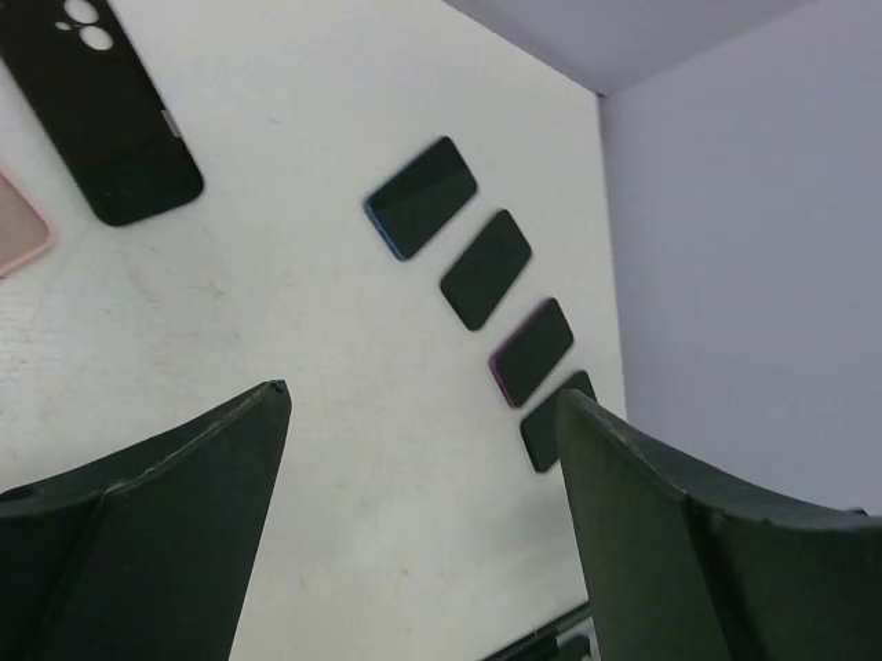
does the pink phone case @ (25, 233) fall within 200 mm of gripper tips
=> no
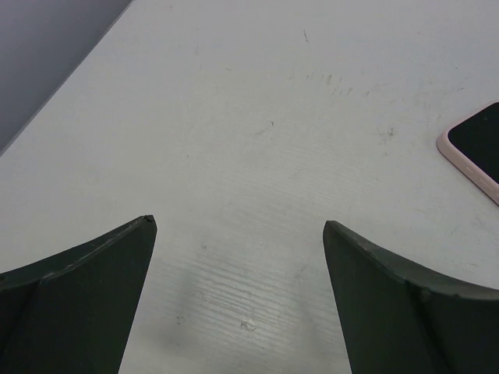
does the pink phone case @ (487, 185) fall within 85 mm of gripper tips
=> no
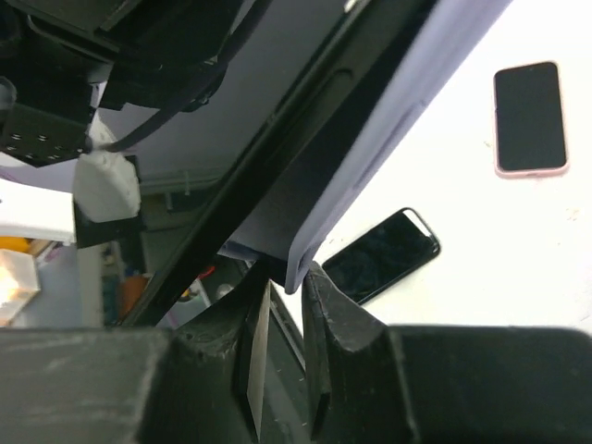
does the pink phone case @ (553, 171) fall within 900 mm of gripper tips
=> yes
